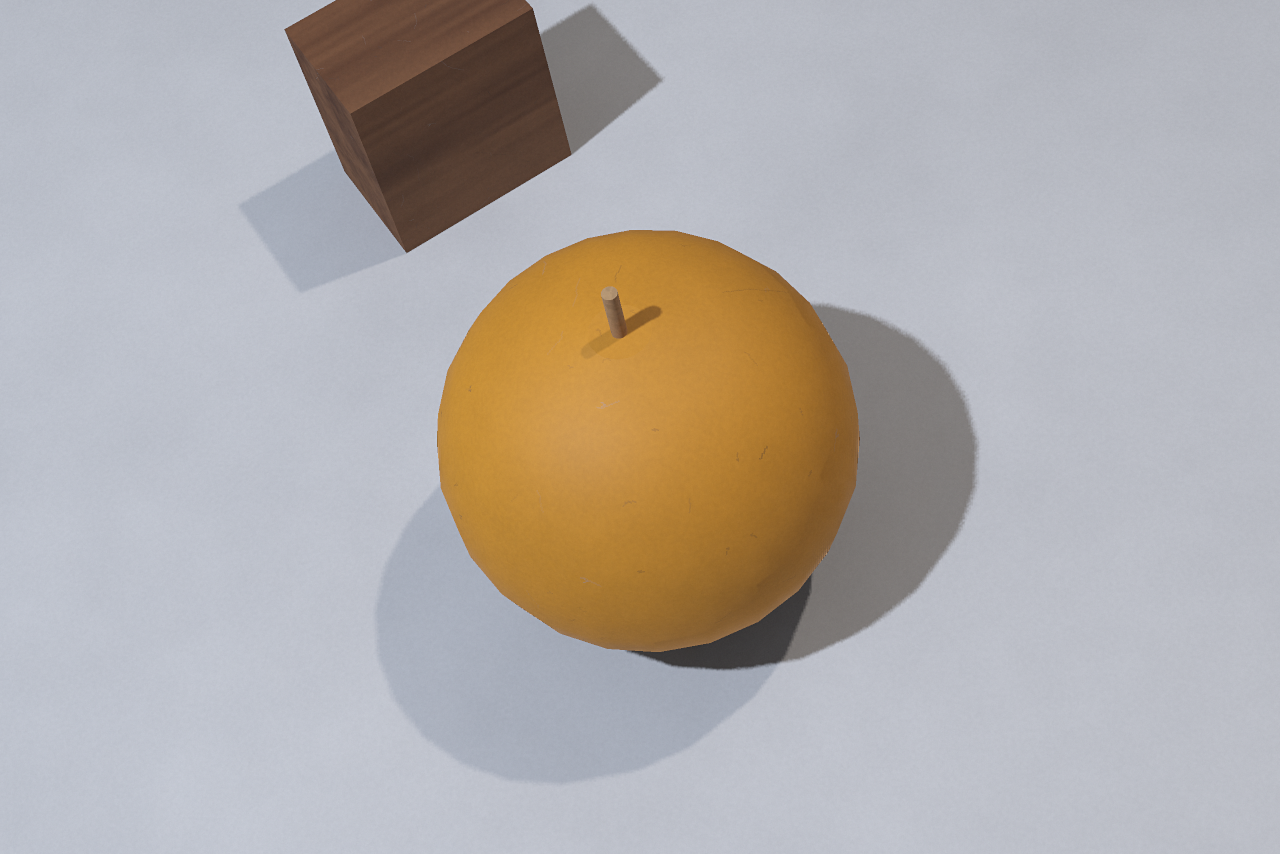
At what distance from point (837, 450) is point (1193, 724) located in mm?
76

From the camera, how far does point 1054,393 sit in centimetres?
35.3

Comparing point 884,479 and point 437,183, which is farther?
point 437,183

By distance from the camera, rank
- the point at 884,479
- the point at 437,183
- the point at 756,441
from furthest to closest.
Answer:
the point at 437,183
the point at 884,479
the point at 756,441

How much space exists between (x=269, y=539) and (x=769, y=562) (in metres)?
0.107

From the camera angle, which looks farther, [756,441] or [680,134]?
[680,134]

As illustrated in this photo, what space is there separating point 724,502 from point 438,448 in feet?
0.178

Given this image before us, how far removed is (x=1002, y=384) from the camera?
1.166 ft

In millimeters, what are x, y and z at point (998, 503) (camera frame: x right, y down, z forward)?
(63, 14, 343)

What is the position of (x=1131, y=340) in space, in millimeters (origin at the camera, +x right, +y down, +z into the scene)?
(90, -16, 357)

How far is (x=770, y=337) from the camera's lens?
0.298m

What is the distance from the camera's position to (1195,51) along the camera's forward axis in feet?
1.278

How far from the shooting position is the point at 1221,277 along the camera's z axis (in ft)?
1.184

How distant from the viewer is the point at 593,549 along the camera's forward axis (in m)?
0.293

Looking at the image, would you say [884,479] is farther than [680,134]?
No

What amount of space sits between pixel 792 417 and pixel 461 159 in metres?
0.115

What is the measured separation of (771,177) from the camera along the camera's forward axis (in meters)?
0.388

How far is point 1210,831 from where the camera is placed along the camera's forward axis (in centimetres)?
30.7

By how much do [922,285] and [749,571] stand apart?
0.309ft

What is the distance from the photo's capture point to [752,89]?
401mm

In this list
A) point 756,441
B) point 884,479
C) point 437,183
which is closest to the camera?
point 756,441

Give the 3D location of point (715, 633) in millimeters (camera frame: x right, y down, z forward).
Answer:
(12, 33, 310)

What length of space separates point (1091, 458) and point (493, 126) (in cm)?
13.1
